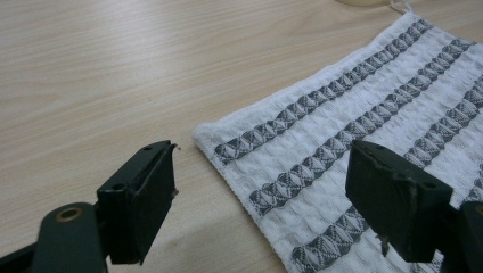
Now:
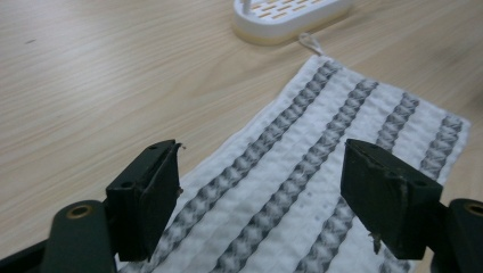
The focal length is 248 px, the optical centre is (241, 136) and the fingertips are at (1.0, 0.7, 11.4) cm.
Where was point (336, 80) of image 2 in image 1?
[430, 35]
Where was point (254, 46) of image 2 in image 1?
[345, 4]
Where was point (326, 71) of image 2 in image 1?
[420, 26]
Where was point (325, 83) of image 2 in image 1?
[418, 36]
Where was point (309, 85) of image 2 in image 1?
[402, 36]
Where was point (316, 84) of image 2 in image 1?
[409, 36]
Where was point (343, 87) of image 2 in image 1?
[437, 41]
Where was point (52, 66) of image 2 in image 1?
out of view
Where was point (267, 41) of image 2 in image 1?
[357, 2]
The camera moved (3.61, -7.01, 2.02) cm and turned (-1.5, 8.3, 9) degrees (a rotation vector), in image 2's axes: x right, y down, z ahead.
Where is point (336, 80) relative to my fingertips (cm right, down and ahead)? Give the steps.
Match in image 1: (430, 35)
Lens distortion: small
Without the rotation = (430, 35) rotated by (1.5, -8.3, -9) degrees = (364, 13)
Parallax in y = 13 - 80 = -67 px
Pixels from centre = 13 - 136 = -123 px
Depth = (focal length * move down - pixels from centre * move ahead) / parallax = (248 * (-7.01) - (-123) * 2.02) / (-67) = (-1738.48 - (-248.46)) / (-67) = -1490.02 / (-67) = 22.2 cm
Right of the camera = (x - centre x) * depth / focal length = (336 - 241) * 22.2 / 248 = 8.5 cm
Down from the camera = (y - centre y) * depth / focal length = (80 - 136) * 22.2 / 248 = -5.0 cm
From the fingertips = (right, down, depth) - fingertips = (8.5, -5.0, 22.2) - (1.0, 0.7, 11.4) = (7.5, -5.7, 10.8) cm
Would the fingertips close on that exact spot? no
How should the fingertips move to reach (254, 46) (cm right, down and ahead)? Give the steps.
Match in image 1: (345, 4)
Lens distortion: small
Without the rotation = (345, 4) rotated by (1.5, -8.3, -9) degrees = (285, -10)
Parallax in y = -10 - 46 = -56 px
Pixels from centre = -10 - 136 = -146 px
Depth = (focal length * move down - pixels from centre * move ahead) / parallax = (248 * (-7.01) - (-146) * 2.02) / (-56) = (-1738.48 - (-294.92)) / (-56) = -1443.56 / (-56) = 25.8 cm
Right of the camera = (x - centre x) * depth / focal length = (254 - 241) * 25.8 / 248 = 1.4 cm
Down from the camera = (y - centre y) * depth / focal length = (46 - 136) * 25.8 / 248 = -9.4 cm
From the fingertips = (right, down, depth) - fingertips = (1.4, -9.4, 25.8) - (1.0, 0.7, 11.4) = (0.4, -10.1, 14.4) cm
Would the fingertips close on that exact spot? no
